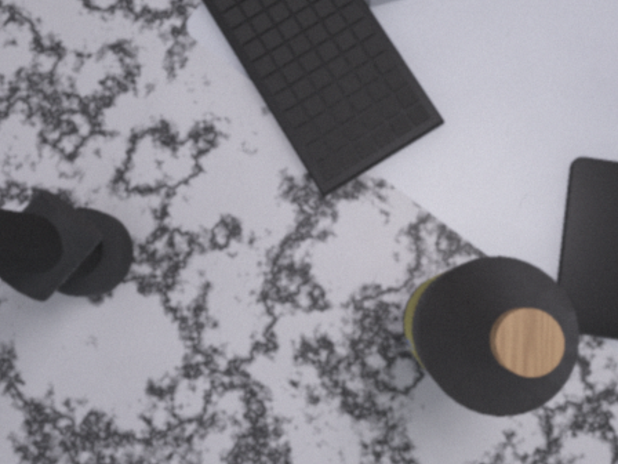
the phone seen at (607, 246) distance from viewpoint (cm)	60.4
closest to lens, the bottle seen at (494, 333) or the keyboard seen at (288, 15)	bottle
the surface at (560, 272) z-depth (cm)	60.6
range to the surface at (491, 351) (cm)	32.8
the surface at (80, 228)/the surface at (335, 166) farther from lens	surface at (335, 166)
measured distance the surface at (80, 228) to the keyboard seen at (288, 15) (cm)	27.3
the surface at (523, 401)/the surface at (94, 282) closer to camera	surface at (523, 401)
